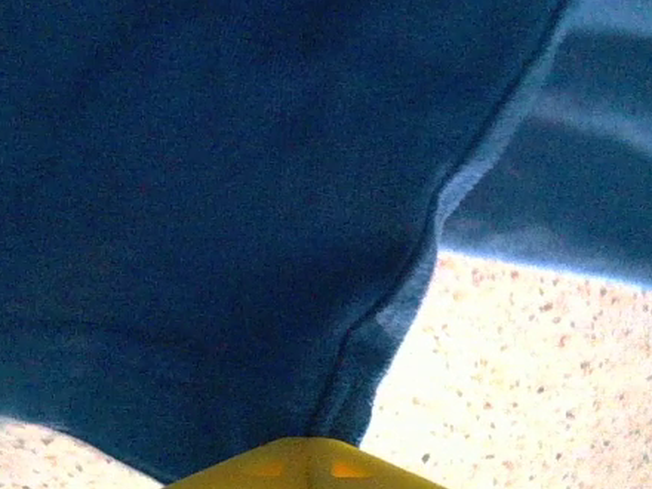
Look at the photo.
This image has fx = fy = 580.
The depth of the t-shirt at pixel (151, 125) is 5 inches.
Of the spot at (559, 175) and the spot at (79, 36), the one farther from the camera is the spot at (559, 175).
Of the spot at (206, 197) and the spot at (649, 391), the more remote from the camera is the spot at (649, 391).
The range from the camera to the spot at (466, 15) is 5 inches.
